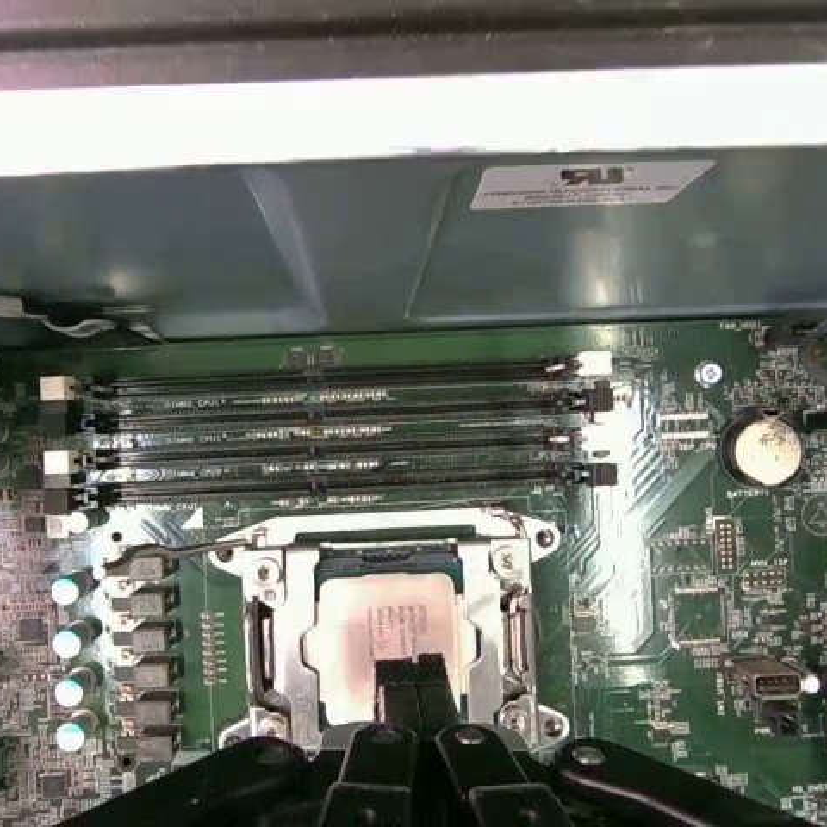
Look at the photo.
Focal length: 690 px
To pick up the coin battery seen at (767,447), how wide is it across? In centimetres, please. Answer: Approx. 2.4cm.
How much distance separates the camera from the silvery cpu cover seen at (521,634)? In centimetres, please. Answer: Approx. 19.5cm.
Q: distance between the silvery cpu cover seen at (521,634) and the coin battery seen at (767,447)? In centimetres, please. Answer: Approx. 9.1cm.
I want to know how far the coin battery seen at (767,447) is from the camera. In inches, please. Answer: Approx. 7.8in.
